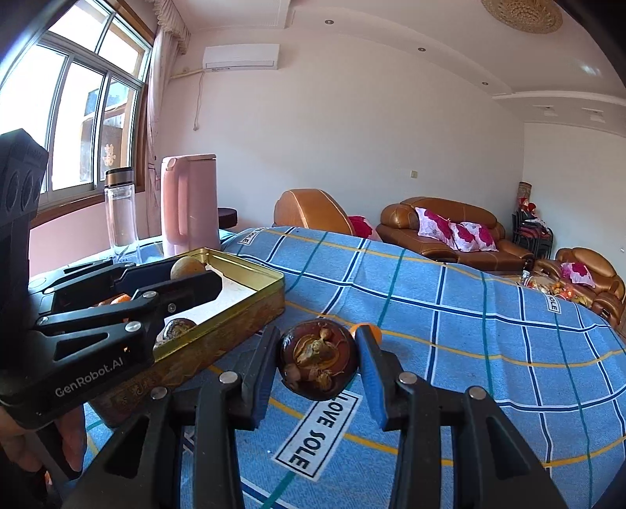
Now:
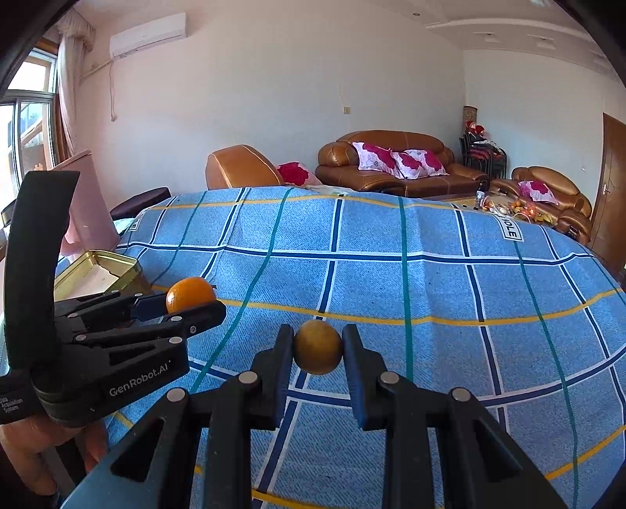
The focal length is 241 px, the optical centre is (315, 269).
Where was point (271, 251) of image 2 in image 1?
[390, 296]
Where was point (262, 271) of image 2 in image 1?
[386, 309]
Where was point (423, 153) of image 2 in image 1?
[477, 227]
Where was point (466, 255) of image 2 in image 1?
[522, 319]
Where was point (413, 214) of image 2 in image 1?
[491, 285]
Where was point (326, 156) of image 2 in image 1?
[389, 216]
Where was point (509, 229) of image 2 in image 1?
[552, 304]
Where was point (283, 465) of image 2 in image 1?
hidden
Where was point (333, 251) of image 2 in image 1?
[438, 304]
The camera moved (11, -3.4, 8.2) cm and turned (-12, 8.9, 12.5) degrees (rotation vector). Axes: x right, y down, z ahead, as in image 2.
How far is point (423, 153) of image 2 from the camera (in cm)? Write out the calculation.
Same point in image 1: (477, 227)
Lens distortion: too large to triangulate
Estimated depth: about 238.8 cm
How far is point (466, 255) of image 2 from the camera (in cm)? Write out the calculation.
Same point in image 1: (522, 319)
Lens distortion: too large to triangulate
Estimated depth: about 23.2 cm
